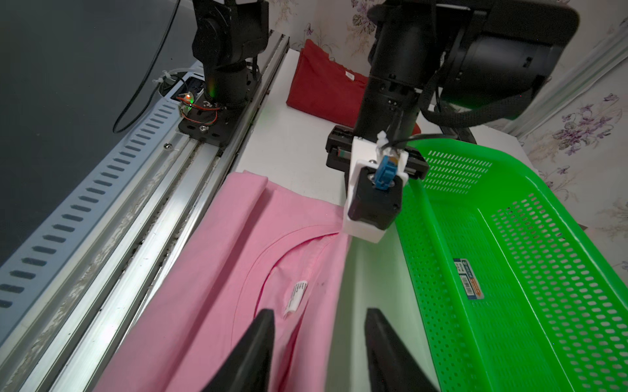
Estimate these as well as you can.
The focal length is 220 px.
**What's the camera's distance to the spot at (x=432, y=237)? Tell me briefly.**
Roughly 0.240 m from the viewpoint.

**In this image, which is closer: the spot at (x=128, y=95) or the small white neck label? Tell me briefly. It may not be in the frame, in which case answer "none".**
Going with the small white neck label.

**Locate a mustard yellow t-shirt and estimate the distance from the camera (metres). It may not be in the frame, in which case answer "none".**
none

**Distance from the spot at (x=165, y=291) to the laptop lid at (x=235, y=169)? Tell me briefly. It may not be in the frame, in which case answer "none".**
none

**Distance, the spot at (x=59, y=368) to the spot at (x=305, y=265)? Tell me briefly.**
0.212 m

